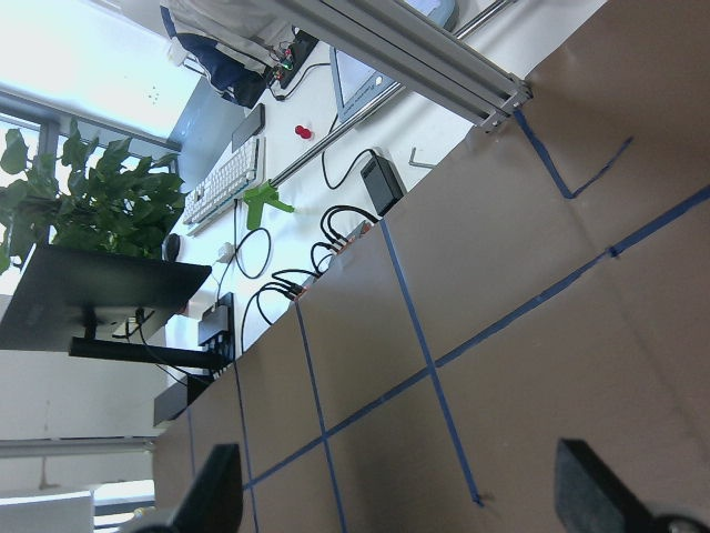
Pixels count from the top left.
How far from the camera would you say the surface at x=511, y=136 is, in meters? Answer: 0.598 m
What is the depth value of the surface at x=415, y=157, in meters? Answer: 0.832 m
Please verify whether the lens is less than 0.42 m from the surface at x=266, y=473. Answer: No
Less than 0.24 m between the lens and the surface at x=510, y=476? Answer: No
How far away does the surface at x=398, y=117 sit from the point where this was shot, in meters? Answer: 0.880 m
Please compare the surface at x=503, y=416 and the surface at x=259, y=302 and say which is nearer to the camera. Answer: The surface at x=503, y=416
Estimate the real-world distance between the surface at x=398, y=117 and the surface at x=415, y=157. [meters] Answer: 0.095 m
